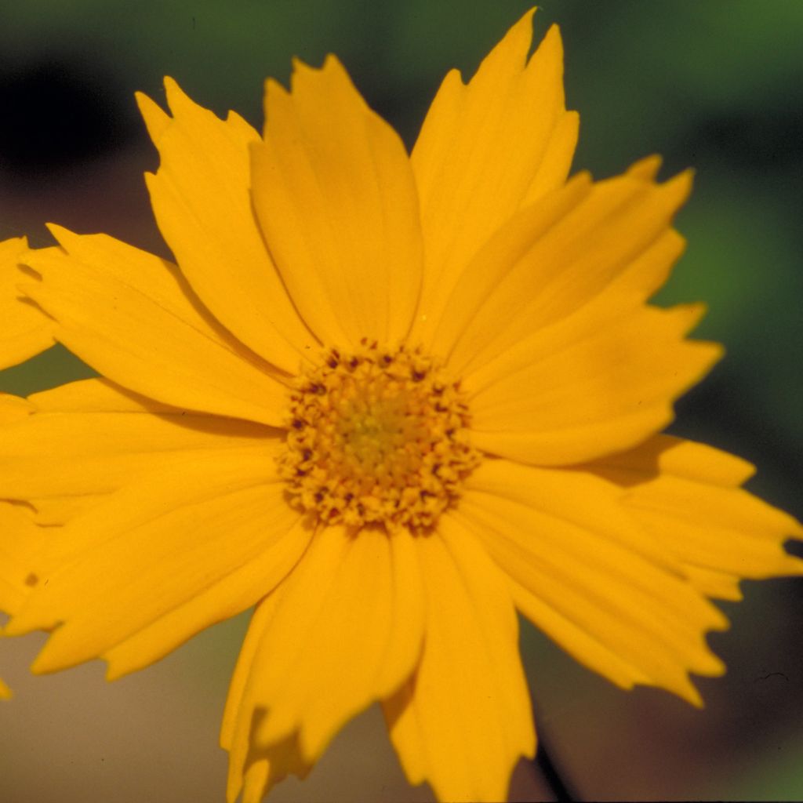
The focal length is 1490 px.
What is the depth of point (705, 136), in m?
0.128
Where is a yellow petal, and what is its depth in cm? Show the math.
Position in the image: (489, 155)
Opposite edges: (416, 336), (552, 27)
Size in pixels = √((552 − 416)² + (336 − 27)²) = 338 px
True size ≈ 2.2 cm
Depth = focal length × true size ÷ size in pixels = 1490 × 2.2 ÷ 338 = 9.7 cm
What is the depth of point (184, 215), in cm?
9.9
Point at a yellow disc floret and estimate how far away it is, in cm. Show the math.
Position in the image: (376, 439)
Opposite edges: (287, 442), (466, 434)
Size in pixels = √((466 − 287)² + (442 − 434)²) = 179 px
True size ≈ 1.2 cm
Depth = focal length × true size ÷ size in pixels = 1490 × 1.2 ÷ 179 = 10.0 cm
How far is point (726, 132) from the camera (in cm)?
12.7
